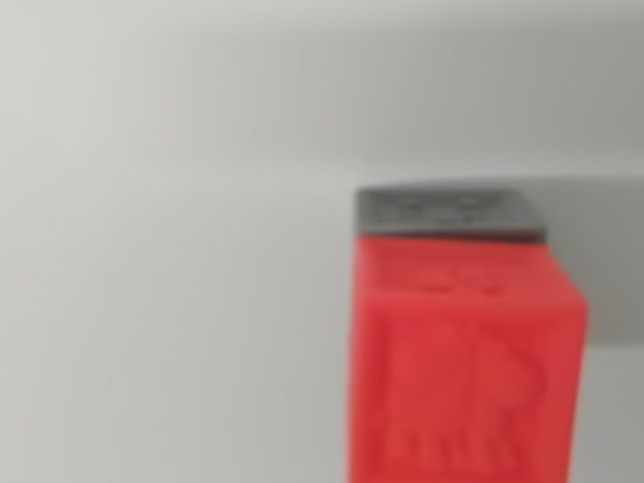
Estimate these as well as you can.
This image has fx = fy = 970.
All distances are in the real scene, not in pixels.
distance from point x=616, y=381 to point x=141, y=233 is roughly 0.173 m
The segment joining point x=60, y=50 and point x=183, y=74 has a length of 0.040 m.
Point x=443, y=58 is at a depth of 0.314 m.
The image puts point x=183, y=74 at a depth of 0.317 m.
Going straight from point x=252, y=291 to point x=443, y=58 covers 0.101 m.
